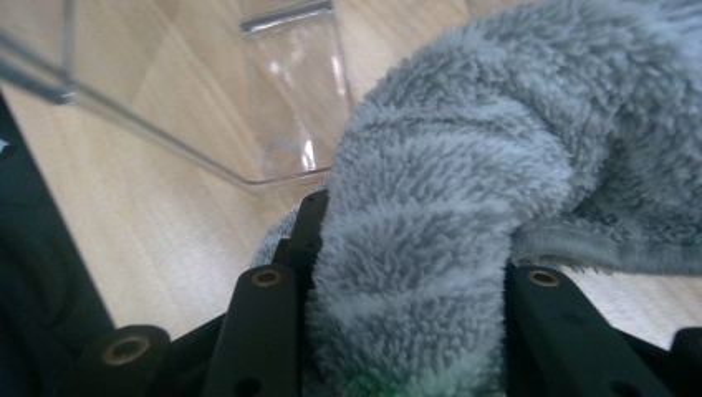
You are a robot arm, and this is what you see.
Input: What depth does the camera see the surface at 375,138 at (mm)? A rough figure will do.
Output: around 75 millimetres
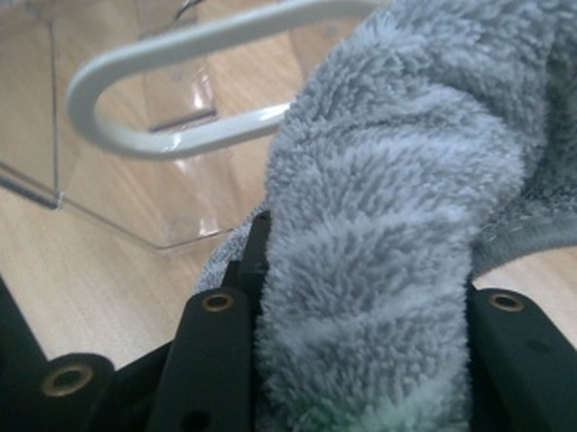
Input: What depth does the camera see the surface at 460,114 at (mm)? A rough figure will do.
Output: around 71 millimetres
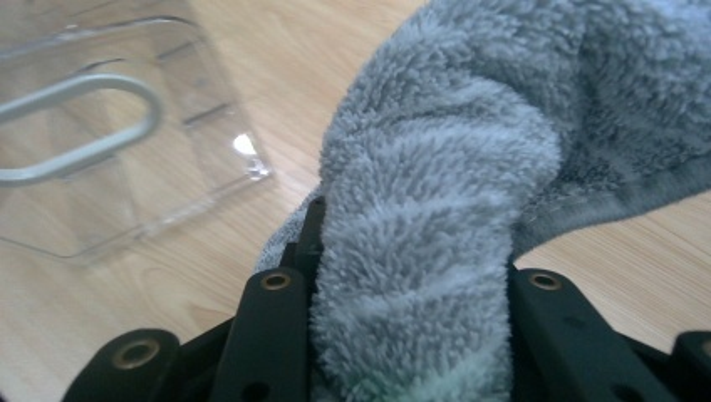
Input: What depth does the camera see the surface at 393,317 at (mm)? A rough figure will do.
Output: around 65 millimetres
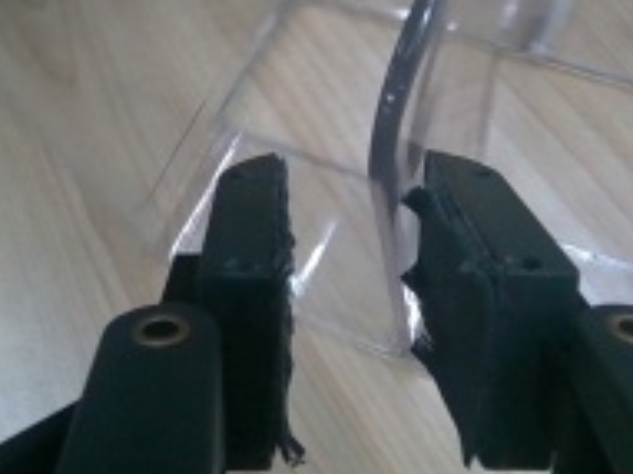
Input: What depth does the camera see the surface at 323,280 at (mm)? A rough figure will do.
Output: around 204 millimetres
